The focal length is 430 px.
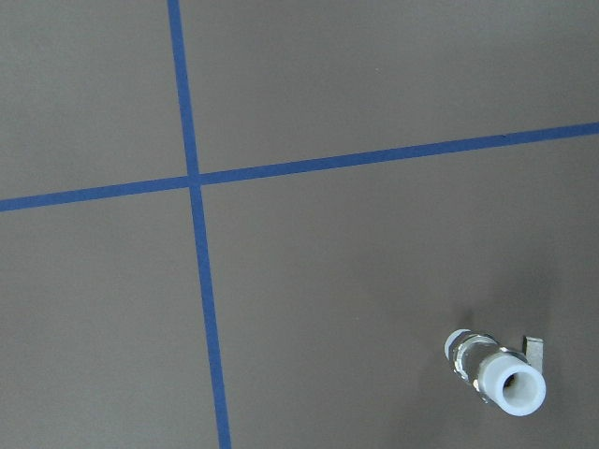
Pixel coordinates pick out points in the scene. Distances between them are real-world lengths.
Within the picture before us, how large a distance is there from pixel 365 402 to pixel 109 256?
24.9 centimetres

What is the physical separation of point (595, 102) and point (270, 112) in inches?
11.17

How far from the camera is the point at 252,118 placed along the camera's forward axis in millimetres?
367

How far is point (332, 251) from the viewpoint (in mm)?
370

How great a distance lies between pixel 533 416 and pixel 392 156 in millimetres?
257

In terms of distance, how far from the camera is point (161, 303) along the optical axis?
36.5 cm

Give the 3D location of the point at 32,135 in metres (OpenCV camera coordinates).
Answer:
(-0.222, -0.076, 0.360)

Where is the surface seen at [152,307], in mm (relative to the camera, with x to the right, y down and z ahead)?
(-124, 68, 365)

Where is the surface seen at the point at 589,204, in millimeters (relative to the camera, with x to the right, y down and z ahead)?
(252, -19, 377)

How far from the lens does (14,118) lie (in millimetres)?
360

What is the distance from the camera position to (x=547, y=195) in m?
0.376

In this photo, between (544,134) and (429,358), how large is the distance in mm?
218

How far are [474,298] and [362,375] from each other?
0.116 m

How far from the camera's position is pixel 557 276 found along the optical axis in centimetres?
37.6

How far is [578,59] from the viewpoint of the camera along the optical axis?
0.376 metres

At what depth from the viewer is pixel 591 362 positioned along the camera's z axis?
1.238ft

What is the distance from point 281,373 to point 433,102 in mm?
266

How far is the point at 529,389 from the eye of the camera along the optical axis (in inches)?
11.07
